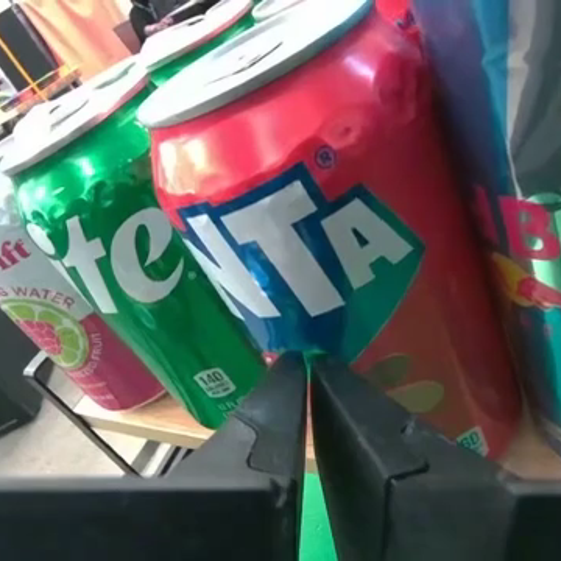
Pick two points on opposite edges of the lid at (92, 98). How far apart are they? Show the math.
Physical size ~ 4.6 cm
Edge pixels: (10, 152), (140, 67)
Apparent size = sqrt((140 - 10)**2 + (152 - 67)**2) = 155 px
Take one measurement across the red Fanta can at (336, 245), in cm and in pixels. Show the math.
Physical size ~ 5.3 cm
Edge pixels: (214, 280), (465, 210)
Apparent size = sqrt((465 - 214)**2 + (280 - 210)**2) = 261 px
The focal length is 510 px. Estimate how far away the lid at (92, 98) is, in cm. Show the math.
Depth = focal length * physical size / apparent size = 510 * 4.6 / 155 = 15.1 cm
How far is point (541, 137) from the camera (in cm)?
7.4
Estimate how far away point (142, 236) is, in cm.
13.8
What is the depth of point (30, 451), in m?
2.019
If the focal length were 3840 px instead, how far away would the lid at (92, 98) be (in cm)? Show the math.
Depth = focal length * physical size / apparent size = 3840 * 4.6 / 155 = 114.0 cm
